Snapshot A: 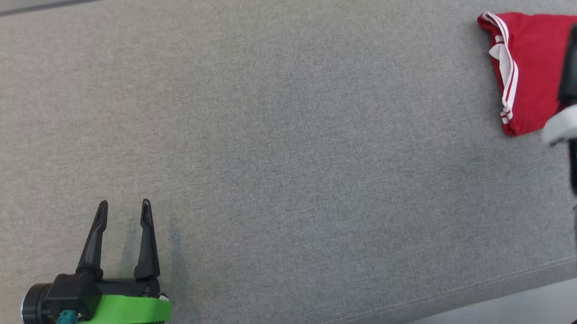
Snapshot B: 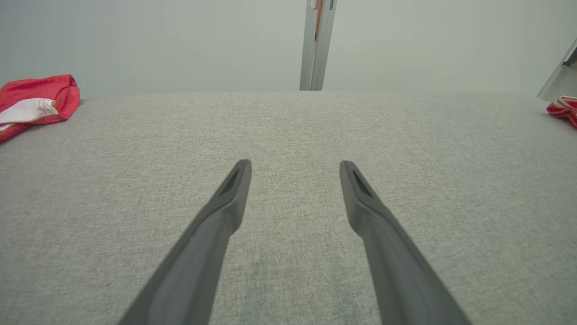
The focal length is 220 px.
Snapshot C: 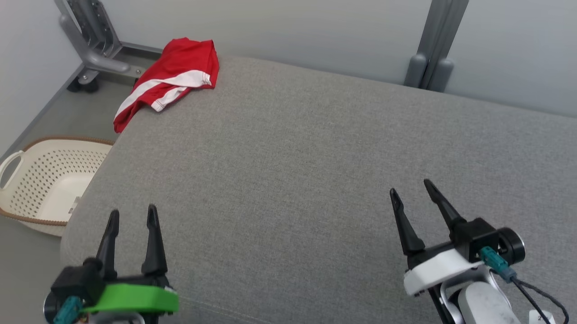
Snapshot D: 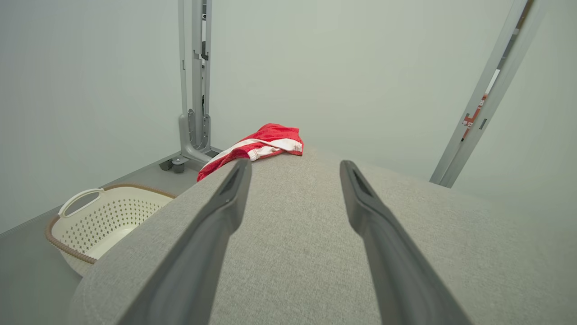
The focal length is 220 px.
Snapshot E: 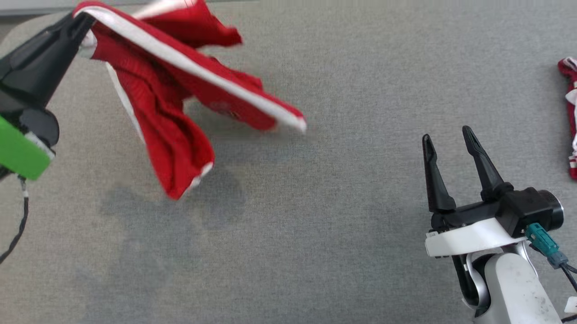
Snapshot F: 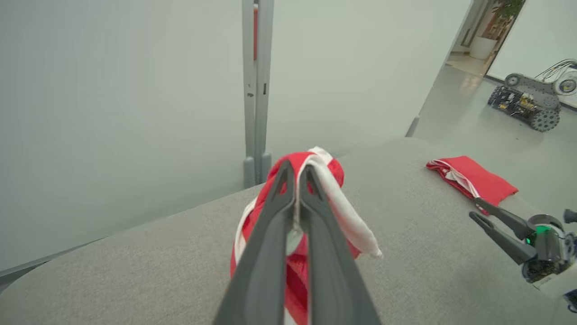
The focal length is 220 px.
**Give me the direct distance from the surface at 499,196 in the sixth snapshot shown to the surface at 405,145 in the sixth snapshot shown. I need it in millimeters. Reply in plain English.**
The real-world distance between the surface at 499,196 in the sixth snapshot shown and the surface at 405,145 in the sixth snapshot shown is approximately 274 millimetres.

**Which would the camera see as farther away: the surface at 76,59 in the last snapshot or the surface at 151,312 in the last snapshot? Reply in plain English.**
Of the surface at 76,59 in the last snapshot and the surface at 151,312 in the last snapshot, the one farther from the camera is the surface at 76,59 in the last snapshot.

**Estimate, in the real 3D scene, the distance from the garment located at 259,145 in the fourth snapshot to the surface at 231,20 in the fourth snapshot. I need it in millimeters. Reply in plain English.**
The distance separating the garment located at 259,145 in the fourth snapshot and the surface at 231,20 in the fourth snapshot is roughly 633 millimetres.

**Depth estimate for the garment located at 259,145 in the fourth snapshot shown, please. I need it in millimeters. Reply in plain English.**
Along the camera's viewing axis, the garment located at 259,145 in the fourth snapshot shown is 501 millimetres out.

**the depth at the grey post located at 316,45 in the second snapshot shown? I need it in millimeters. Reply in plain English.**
The camera's distance to the grey post located at 316,45 in the second snapshot shown comes out to 624 millimetres.

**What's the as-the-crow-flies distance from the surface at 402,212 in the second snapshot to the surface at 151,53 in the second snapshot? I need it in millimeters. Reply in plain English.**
Going straight from the surface at 402,212 in the second snapshot to the surface at 151,53 in the second snapshot covers 678 millimetres.

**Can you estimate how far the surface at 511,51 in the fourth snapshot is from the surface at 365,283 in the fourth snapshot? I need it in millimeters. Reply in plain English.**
The distance from the surface at 365,283 in the fourth snapshot to the surface at 511,51 in the fourth snapshot is 770 millimetres.

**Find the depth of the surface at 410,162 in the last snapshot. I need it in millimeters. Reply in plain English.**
The surface at 410,162 in the last snapshot is at a depth of 628 millimetres.

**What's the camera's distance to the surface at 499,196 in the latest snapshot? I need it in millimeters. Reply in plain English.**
Measured from the camera, the surface at 499,196 in the latest snapshot is 526 millimetres away.

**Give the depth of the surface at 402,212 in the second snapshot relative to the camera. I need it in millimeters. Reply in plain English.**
The range from the camera to the surface at 402,212 in the second snapshot is 177 millimetres.

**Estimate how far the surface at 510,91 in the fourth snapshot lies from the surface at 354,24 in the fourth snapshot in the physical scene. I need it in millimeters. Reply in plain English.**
The Euclidean distance from the surface at 354,24 in the fourth snapshot to the surface at 510,91 in the fourth snapshot measures 502 millimetres.

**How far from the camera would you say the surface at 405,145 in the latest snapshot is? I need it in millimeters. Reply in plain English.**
The distance between the lens and the surface at 405,145 in the latest snapshot is 719 millimetres.

